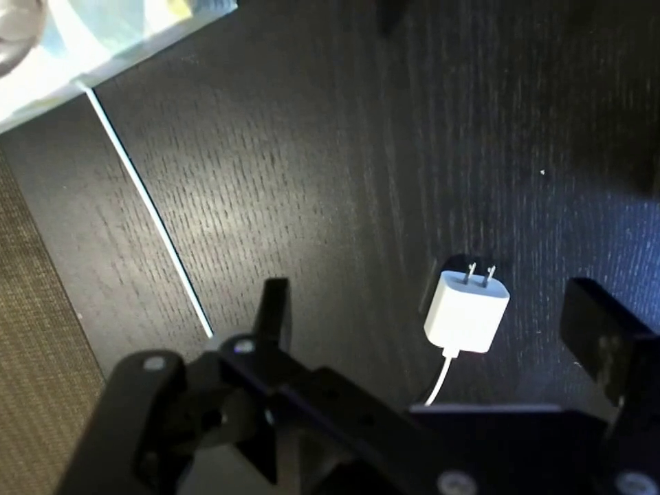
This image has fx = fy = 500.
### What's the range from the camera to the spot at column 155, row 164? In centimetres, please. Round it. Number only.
30

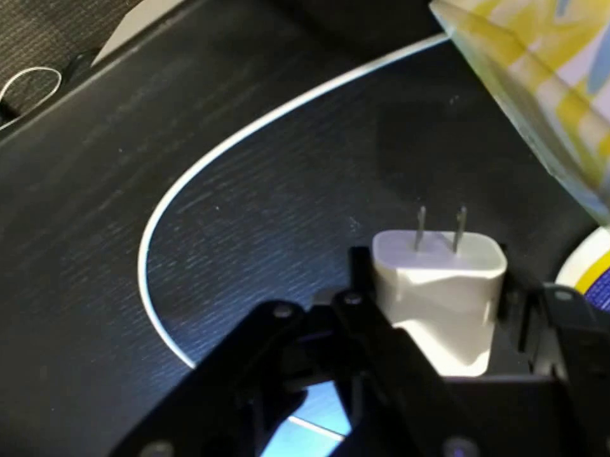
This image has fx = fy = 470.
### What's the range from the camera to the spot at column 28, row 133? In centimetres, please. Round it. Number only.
19

